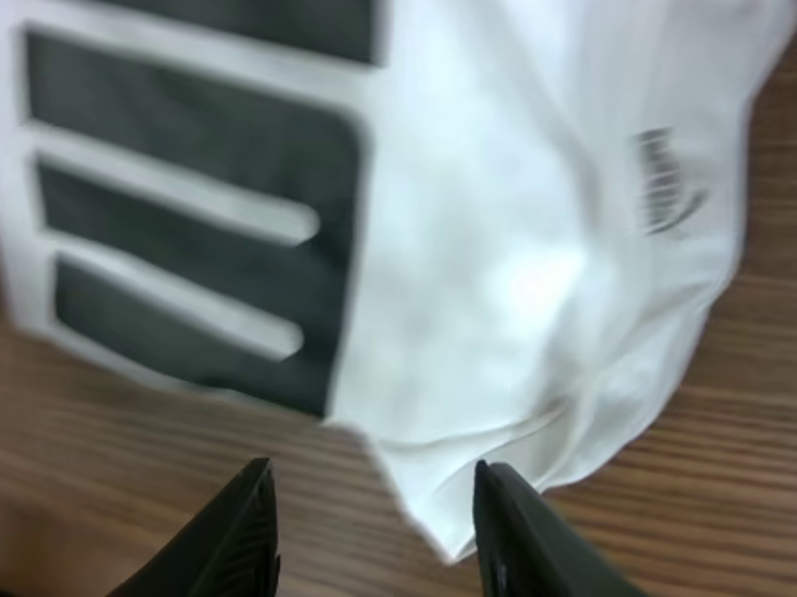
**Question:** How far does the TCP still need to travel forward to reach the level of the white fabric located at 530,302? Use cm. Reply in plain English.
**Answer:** Looking down the gripper's axis, the fingertips are behind the white fabric located at 530,302 by 7.1 centimeters.

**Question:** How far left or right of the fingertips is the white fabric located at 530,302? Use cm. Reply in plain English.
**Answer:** To be in line with the white fabric located at 530,302, the fingertips should slide 3.9 centimeters to the right.

